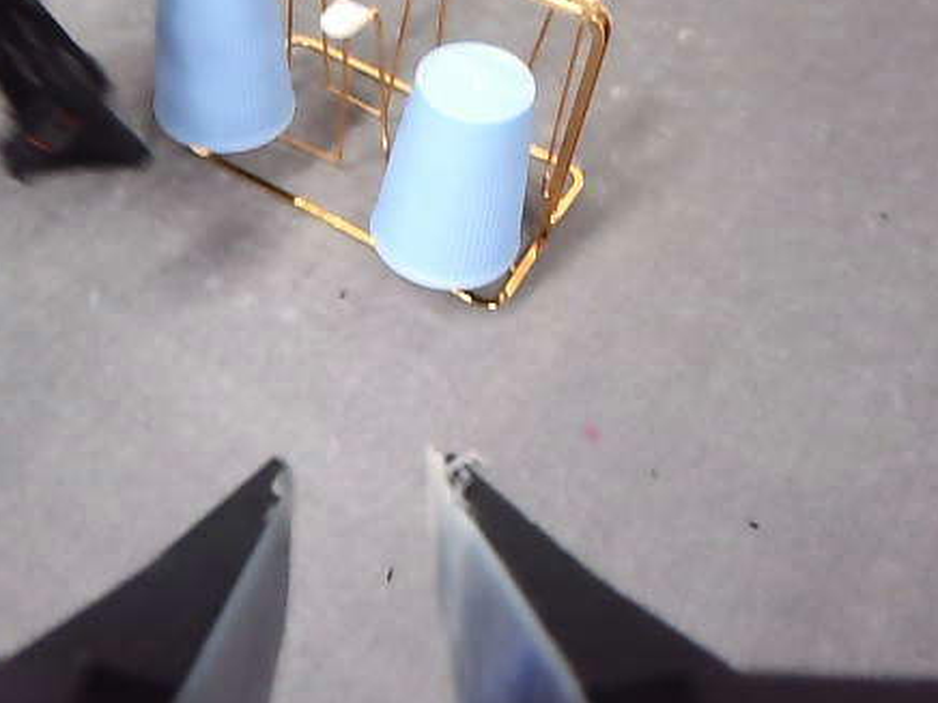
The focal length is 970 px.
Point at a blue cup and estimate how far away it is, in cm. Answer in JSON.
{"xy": [224, 93], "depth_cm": 49.4}
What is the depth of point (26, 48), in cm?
42.4
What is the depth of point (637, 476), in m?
0.499
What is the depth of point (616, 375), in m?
0.532
